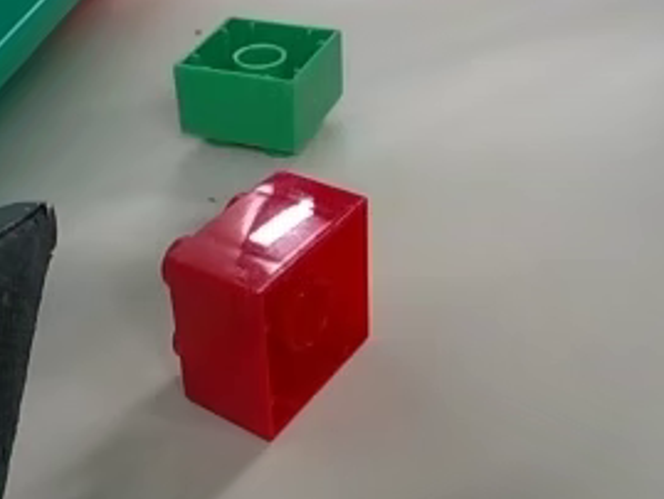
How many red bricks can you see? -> Just one.
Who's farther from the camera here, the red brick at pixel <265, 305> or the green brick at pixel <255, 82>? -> I think the green brick.
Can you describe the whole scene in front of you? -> I see two plastic toy bricks on a plain, light grey surface: a red one lying on its side and a green one upside down behind it. Part of a green object shows in the top left corner. A dark piece, probably part of my gripper, comes in from the left edge.
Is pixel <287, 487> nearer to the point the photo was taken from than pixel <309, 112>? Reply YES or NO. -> YES.
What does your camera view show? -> It shows a red toy brick on its side and a green toy brick upside down on a light grey surface, with a dark piece at the left edge and part of a green object in the top left corner.
